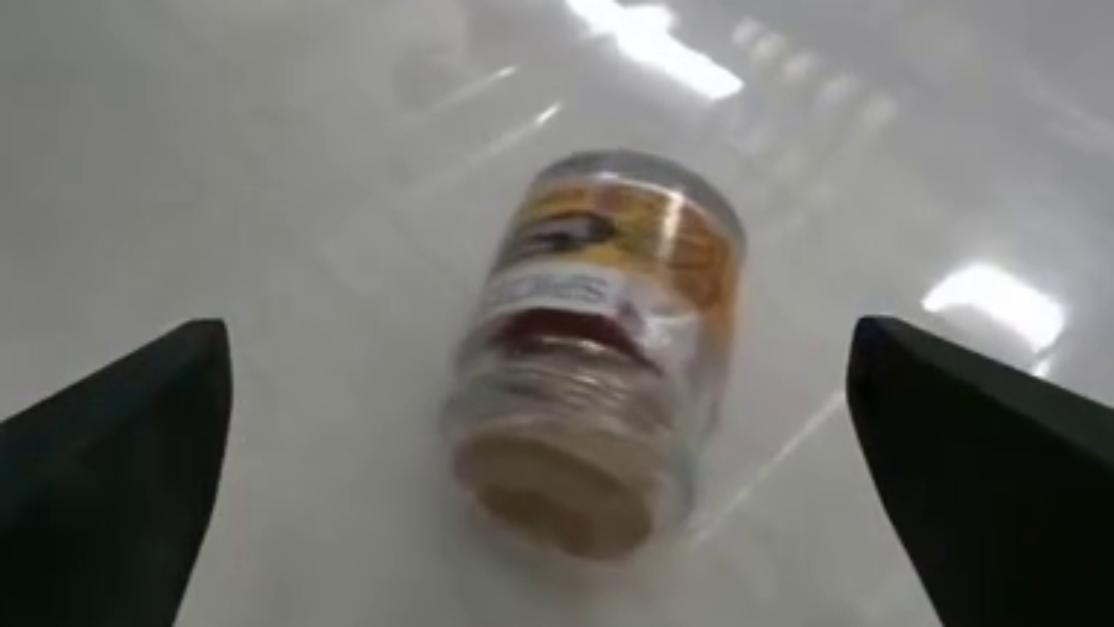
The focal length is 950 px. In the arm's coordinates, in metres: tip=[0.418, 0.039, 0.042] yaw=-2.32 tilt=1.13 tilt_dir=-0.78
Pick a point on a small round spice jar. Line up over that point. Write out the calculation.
Small round spice jar: at (599, 345)
Going straight down, the gripper lands at: (540, 473)
Gap right in the picture ≈ 0.008 m
Gap up in the picture ≈ 0.014 m
Picture right, in the arm's axes = (cos(yaw), sin(yaw)) = (cos(-2.32), sin(-2.32)) = (-0.681, -0.732)
Picture up, in the arm's axes = (-sin(yaw), cos(yaw)) = (0.732, -0.681)
Move = gap right × picture right + gap up × picture up = 0.008 × (-0.681, -0.732) + 0.014 × (0.732, -0.681) = (0.005, -0.015) m
New position = tip + move = (0.418, 0.039) + (0.005, -0.015) = (0.423, 0.024) m
Distance to move = √(0.005² + (-0.015)²) = 0.016 m
Lined up to begin with (within 0.02 m)? 0.016 < 0.02, so yes
